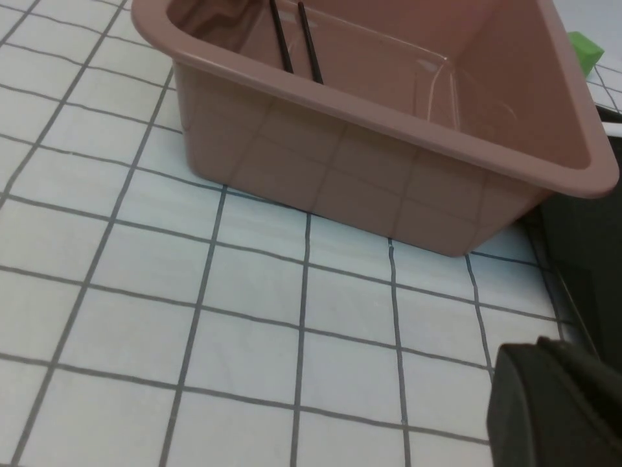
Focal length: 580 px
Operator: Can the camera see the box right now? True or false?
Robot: True.
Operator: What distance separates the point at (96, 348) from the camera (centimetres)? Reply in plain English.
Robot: The point at (96, 348) lies at roughly 22.8 cm from the camera.
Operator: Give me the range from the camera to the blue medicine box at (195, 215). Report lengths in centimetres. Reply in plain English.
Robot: This photo doesn't show any blue medicine box.
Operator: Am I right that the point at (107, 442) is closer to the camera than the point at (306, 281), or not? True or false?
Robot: True.
